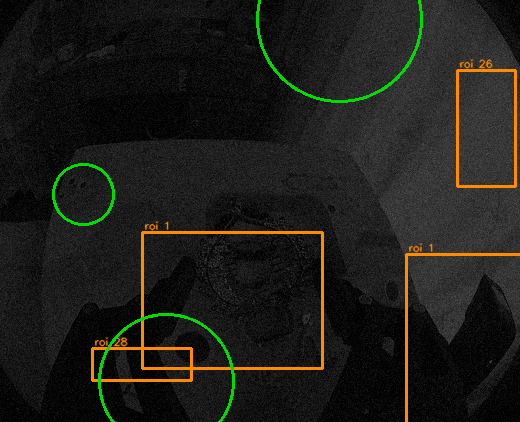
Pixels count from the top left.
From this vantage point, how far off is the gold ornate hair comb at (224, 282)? About 11.5 cm.
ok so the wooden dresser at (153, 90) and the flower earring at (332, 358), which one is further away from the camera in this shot The wooden dresser.
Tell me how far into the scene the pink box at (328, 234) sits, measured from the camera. About 27.8 cm.
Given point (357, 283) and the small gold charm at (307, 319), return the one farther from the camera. Point (357, 283).
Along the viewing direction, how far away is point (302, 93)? About 57.5 cm.
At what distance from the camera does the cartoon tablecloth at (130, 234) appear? About 23.7 cm.
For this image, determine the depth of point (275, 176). About 36.9 cm.
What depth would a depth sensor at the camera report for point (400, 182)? About 35.9 cm.
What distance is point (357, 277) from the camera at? About 29.0 cm.
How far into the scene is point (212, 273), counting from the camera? About 11.4 cm.
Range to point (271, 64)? About 62.1 cm.
